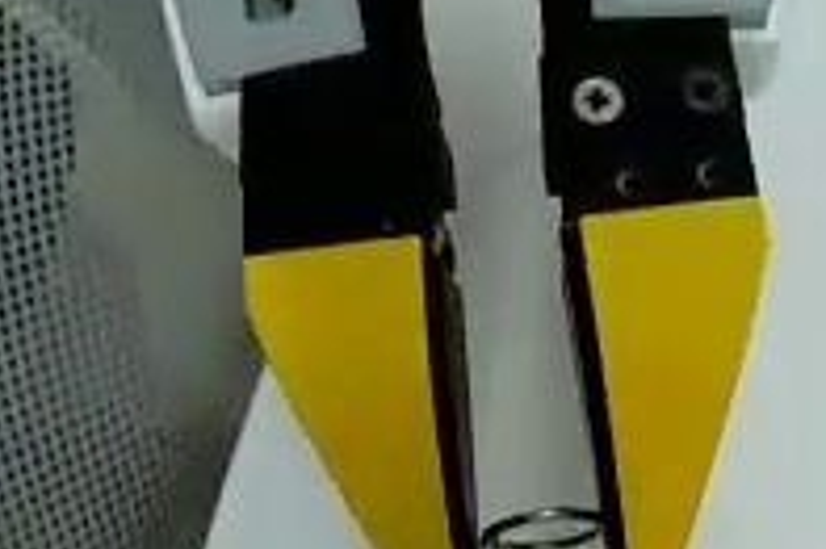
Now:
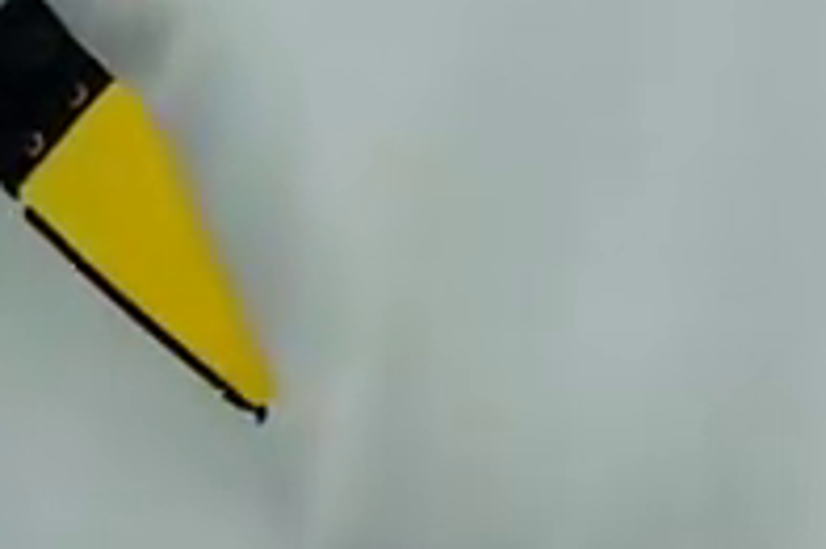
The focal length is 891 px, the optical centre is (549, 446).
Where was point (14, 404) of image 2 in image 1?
hidden
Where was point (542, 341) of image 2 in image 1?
out of view
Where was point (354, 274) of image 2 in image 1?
out of view
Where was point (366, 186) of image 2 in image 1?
out of view
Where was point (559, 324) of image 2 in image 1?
out of view
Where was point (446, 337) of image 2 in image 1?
out of view
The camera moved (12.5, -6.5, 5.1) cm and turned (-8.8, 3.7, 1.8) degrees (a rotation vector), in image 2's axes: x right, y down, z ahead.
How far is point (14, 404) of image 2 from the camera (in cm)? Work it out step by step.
Match in image 1: hidden, so can't triangulate
Depth by eye: about 15.9 cm
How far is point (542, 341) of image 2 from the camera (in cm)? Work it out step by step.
Match in image 1: out of view, so can't triangulate
Depth by eye: about 16.2 cm
